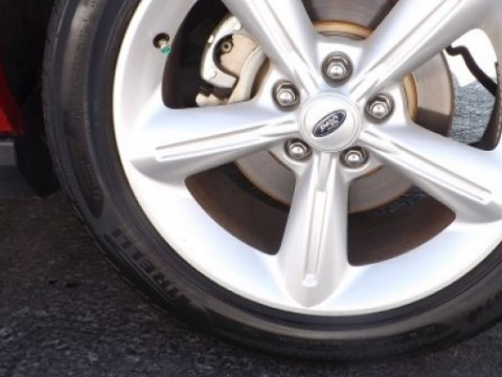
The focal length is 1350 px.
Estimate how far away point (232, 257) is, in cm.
162.7
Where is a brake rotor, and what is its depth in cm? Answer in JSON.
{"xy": [416, 92], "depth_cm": 173.9}
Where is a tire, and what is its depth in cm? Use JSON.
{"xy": [274, 43], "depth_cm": 158.5}
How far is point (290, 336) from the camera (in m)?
1.621
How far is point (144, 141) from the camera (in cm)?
159.4
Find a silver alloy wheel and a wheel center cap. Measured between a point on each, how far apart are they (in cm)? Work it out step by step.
Silver alloy wheel: pixel (298, 62), depth ≈ 158.7 cm
Wheel center cap: pixel (329, 122), depth ≈ 159.1 cm
Offset across the image ≈ 7.9 cm
Depth offset = 159.1 − 158.7 = 0.4 cm
Straight-line distance = √(offset across the image² + depth offset²) = √(7.9² + 0.4²) = 7.9 cm
